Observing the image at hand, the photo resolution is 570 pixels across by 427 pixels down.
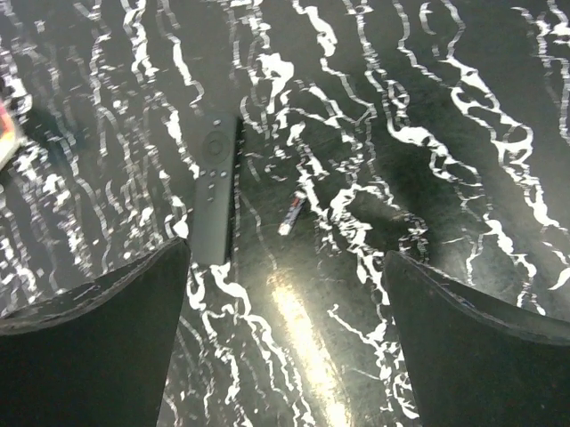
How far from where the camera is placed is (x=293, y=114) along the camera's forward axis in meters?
0.328

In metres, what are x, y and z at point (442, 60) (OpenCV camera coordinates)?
(0.127, -0.130, 0.286)

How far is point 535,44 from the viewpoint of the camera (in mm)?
264

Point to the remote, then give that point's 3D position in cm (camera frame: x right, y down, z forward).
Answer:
[212, 187], at (-7.5, -3.0, 34.3)

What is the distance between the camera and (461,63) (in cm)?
28.1

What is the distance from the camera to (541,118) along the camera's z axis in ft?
0.865

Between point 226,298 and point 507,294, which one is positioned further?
point 226,298

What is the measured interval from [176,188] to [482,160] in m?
0.290

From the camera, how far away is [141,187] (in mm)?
386

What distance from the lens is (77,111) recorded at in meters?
0.415

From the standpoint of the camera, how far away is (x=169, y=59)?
1.217 feet

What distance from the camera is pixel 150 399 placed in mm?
109

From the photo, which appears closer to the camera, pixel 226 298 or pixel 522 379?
pixel 522 379

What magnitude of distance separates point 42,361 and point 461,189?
0.292 metres

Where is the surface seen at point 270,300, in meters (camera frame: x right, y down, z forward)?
(-0.018, 0.081, 0.339)

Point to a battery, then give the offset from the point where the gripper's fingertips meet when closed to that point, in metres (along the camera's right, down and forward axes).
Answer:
[292,214], offset (0.005, -0.022, 0.173)

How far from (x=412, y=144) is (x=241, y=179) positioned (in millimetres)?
162

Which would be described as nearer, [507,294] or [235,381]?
[507,294]

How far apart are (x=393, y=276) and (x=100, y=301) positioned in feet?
0.339
